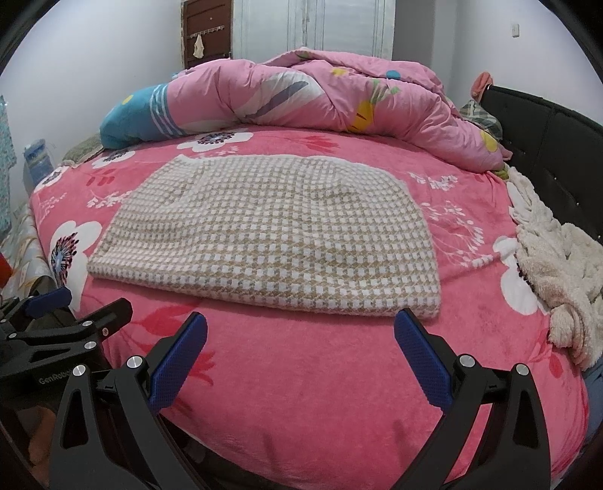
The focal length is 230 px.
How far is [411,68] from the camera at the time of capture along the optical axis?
0.611 metres

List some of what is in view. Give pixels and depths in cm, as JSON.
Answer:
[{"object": "plush pink blanket", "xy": [320, 377], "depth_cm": 17.6}]

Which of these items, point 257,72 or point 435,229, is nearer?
point 435,229

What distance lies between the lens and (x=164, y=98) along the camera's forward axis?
1.850 ft

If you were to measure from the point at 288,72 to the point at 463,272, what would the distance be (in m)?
0.742

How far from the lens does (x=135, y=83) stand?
146.4 centimetres

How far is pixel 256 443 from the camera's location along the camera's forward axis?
0.440 ft

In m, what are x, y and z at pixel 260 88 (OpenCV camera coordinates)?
(-0.121, -0.510, 0.602)

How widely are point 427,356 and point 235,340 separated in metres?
0.171

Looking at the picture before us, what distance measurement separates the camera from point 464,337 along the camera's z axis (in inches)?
7.63

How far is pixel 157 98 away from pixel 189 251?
2.328 ft

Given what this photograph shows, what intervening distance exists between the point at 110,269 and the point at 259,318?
207 mm

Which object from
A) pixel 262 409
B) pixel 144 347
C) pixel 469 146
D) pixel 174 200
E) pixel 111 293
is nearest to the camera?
pixel 262 409

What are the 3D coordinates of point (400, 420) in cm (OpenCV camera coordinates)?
(8.5, 14.3, 14.1)

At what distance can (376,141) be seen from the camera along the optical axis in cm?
64.2

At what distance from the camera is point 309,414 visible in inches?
5.99

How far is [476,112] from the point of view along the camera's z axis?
2.691 feet

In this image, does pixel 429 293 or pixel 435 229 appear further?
pixel 435 229
